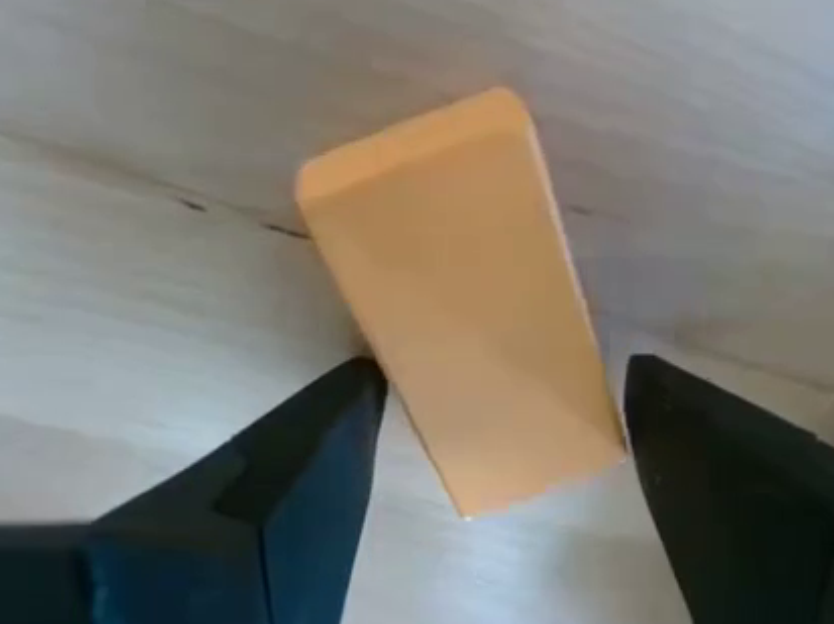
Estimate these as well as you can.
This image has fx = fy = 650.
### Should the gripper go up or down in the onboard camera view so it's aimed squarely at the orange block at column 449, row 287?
up

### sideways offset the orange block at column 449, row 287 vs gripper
left 1.0 cm

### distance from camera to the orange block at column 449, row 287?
~8.9 cm

